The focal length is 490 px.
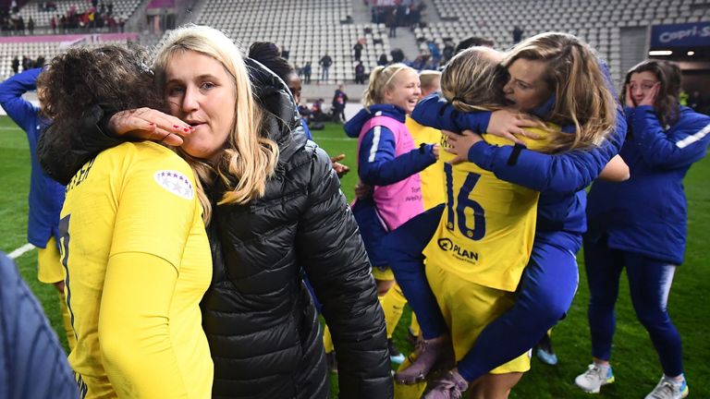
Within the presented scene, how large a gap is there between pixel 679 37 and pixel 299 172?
67.7 ft

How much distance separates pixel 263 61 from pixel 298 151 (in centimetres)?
162

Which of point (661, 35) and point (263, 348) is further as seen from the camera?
point (661, 35)

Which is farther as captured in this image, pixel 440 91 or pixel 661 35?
pixel 661 35

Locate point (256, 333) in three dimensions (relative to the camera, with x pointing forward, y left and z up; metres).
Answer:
(1.09, 0.22, -0.30)

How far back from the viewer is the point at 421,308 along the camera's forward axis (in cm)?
166

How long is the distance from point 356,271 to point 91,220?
60cm

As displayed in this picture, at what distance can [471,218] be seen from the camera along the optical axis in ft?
4.96

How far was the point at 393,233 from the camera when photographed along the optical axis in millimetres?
1788

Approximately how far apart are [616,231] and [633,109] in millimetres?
616

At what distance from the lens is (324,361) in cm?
133

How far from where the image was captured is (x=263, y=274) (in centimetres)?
106

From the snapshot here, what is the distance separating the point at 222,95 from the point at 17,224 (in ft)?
18.1

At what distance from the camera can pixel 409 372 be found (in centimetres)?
156

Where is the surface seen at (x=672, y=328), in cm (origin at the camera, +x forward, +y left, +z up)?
(242, -158, -64)

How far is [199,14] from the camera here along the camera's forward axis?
27484mm

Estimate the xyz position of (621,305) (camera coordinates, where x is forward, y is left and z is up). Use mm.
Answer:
(3777, -2067, -820)

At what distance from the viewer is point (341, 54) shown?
2242cm

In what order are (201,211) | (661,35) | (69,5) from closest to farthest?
1. (201,211)
2. (661,35)
3. (69,5)

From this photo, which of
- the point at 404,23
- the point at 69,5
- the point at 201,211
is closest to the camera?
the point at 201,211

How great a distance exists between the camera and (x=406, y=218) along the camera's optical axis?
270 centimetres

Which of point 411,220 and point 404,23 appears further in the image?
point 404,23

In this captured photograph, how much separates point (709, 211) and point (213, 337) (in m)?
7.62
